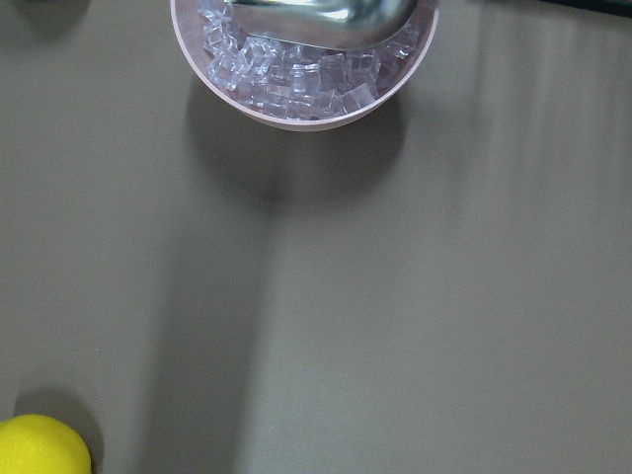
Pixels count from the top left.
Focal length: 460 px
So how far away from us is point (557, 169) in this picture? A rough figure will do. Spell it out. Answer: four hundred twenty-two millimetres
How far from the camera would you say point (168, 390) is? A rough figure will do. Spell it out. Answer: four hundred six millimetres
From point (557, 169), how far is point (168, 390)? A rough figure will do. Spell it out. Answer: four hundred seven millimetres
